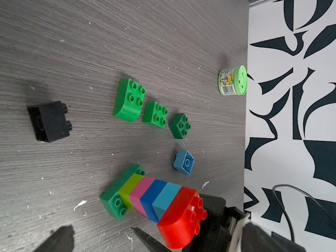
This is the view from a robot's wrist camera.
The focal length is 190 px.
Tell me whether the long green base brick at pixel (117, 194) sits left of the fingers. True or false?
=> True.
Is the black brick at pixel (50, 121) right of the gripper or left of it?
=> left
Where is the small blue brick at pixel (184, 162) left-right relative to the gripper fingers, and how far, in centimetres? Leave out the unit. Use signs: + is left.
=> -5.2
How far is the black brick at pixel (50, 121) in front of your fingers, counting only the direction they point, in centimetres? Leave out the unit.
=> 9.0
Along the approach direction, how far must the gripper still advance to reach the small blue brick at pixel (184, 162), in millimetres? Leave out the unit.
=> 223
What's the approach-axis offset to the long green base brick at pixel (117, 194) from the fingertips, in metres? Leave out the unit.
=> 0.118
